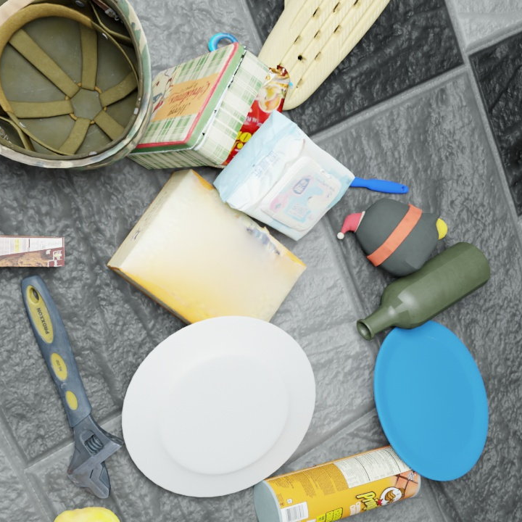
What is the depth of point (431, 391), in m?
0.931
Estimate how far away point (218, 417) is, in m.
0.788
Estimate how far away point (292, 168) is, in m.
0.745
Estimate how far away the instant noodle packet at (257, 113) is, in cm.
78.6
